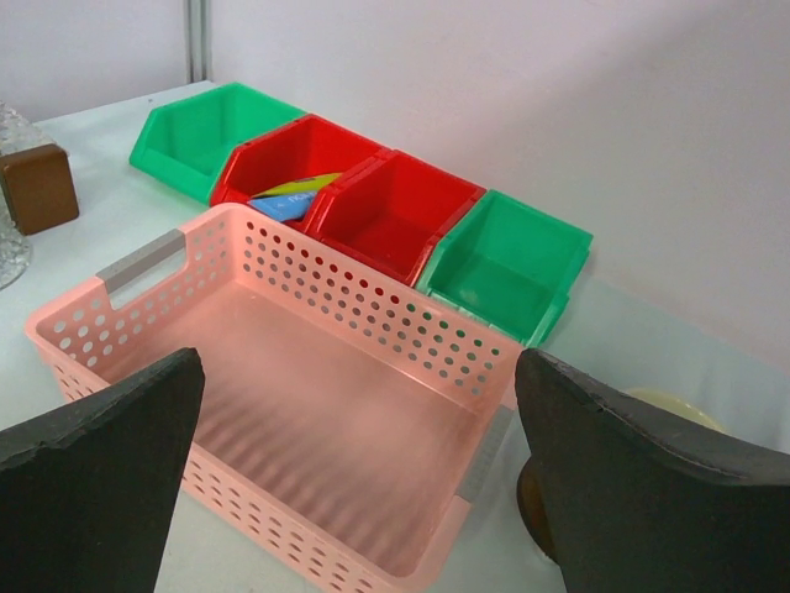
Q: Would the gripper still be short of the blue toothpaste tube at <286, 206> after advancing 140 millimeters in the direction it points? Format: JSON
A: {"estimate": true}
Q: what's the forward distance to the pink basket at <359, 408> from the fingertips along the gripper's axis
(Unit: mm) Format: JSON
A: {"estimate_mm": 121}
Q: Measure the sideways offset of the blue toothpaste tube at <286, 206> from the jaws. (Unit: mm) Format: JSON Positive means right.
A: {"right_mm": -72}
